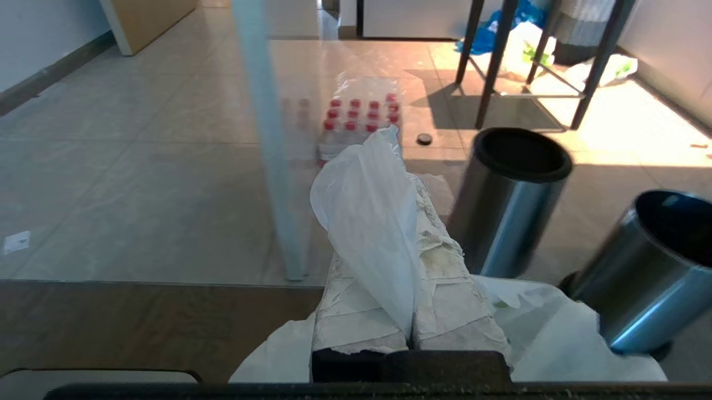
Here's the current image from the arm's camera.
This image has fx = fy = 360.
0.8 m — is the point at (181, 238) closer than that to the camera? no
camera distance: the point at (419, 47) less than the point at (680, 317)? no
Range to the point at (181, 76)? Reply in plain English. Estimated at 1.78 m.
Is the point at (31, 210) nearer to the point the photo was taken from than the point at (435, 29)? yes
